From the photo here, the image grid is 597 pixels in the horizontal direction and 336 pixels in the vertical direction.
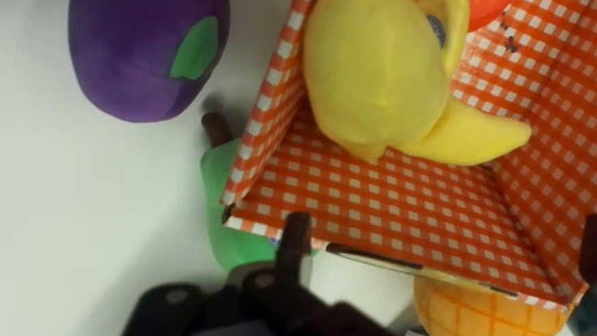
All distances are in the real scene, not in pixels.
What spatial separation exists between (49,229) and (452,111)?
255 mm

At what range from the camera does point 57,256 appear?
33.7 cm

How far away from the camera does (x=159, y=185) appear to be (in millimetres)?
315

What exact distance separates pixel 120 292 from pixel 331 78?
0.249 meters

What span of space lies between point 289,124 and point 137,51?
81 millimetres

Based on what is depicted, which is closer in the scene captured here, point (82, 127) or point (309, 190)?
point (309, 190)

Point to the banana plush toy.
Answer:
(477,135)

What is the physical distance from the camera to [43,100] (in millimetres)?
287

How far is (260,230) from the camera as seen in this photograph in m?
0.217

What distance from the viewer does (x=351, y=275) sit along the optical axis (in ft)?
1.160

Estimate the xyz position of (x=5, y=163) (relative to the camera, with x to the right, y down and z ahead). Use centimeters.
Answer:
(-16.6, -0.3, 30.4)

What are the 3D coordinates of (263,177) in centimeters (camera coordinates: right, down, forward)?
(-1.6, 0.4, 23.5)

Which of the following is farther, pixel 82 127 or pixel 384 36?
pixel 82 127

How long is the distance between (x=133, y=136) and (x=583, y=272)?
241 millimetres

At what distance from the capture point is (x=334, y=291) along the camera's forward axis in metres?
0.360

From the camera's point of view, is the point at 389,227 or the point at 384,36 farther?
the point at 389,227

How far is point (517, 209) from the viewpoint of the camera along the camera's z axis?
0.915ft

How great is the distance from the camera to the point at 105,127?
296 mm
